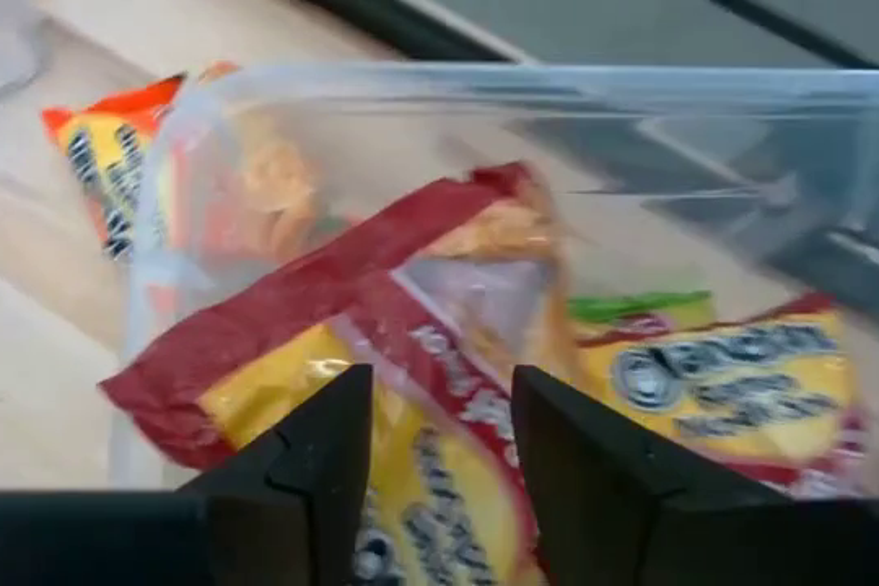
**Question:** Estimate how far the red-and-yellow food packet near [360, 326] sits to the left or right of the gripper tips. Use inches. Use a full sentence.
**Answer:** The lateral move that lines the hand up with the red-and-yellow food packet near [360, 326] is 0.7 in to the left.

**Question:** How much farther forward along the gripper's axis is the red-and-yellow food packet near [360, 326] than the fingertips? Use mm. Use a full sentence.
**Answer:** The remaining forward travel before the fingers are even with the red-and-yellow food packet near [360, 326] is 11 mm.

